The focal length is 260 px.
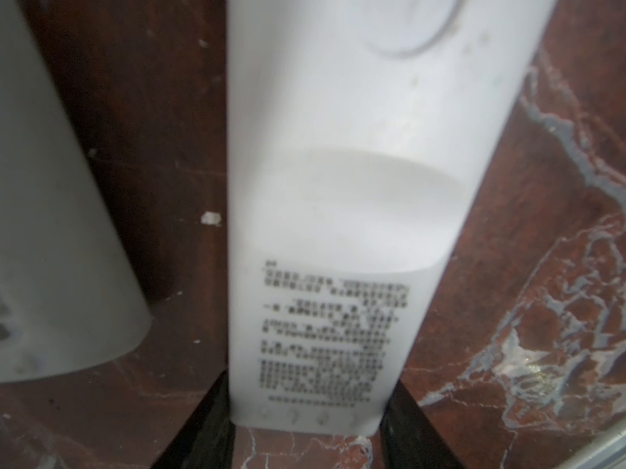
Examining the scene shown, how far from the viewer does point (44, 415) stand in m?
0.10

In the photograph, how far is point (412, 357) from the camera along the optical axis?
0.09 m

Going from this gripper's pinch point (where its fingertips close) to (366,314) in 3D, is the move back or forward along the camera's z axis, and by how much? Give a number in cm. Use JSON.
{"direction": "back", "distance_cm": 3.0}

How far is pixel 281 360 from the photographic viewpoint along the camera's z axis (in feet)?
0.23

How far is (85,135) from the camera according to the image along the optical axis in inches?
2.36

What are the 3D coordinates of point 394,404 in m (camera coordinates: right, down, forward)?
(0.024, 0.046, 0.077)

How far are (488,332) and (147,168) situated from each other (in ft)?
0.37

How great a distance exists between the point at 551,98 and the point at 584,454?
158mm

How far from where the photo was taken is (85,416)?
10.5 centimetres

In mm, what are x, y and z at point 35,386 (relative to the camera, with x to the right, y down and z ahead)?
(-103, 53, 96)

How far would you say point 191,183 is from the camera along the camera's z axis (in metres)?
0.07

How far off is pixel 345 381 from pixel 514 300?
0.06 meters

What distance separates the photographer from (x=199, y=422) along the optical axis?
2.71 inches

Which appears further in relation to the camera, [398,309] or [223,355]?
[223,355]

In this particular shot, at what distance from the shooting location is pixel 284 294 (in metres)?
0.06

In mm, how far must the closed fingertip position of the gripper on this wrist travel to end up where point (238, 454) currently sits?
59

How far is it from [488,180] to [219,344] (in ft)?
0.30

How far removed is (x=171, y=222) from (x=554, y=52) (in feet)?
0.31

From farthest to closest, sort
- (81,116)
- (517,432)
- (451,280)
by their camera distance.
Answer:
(517,432) → (451,280) → (81,116)

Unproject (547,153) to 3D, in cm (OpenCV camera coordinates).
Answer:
(5.7, -1.8, 6.4)

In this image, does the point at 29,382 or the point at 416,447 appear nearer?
the point at 416,447

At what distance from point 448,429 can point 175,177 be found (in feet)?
0.46

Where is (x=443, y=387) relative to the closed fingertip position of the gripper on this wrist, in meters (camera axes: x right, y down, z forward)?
(0.052, 0.004, 0.007)

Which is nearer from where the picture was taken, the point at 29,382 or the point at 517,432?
the point at 29,382

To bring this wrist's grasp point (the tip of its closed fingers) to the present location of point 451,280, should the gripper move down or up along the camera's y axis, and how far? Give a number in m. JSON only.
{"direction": "up", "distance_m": 0.038}

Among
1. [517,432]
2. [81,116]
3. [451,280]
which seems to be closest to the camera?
[81,116]

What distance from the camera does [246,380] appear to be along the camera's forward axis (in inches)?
2.94
